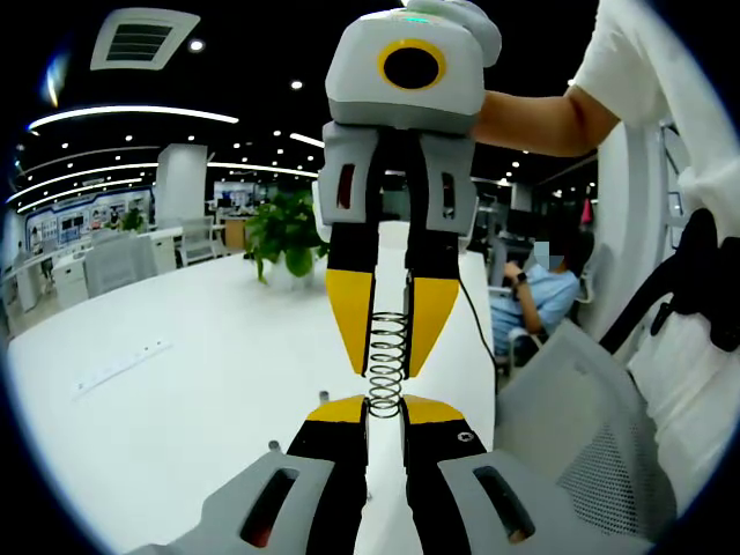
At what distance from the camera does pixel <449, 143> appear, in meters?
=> About 0.114m
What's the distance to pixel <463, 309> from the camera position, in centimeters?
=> About 65.9cm
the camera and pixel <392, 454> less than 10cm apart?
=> Nope
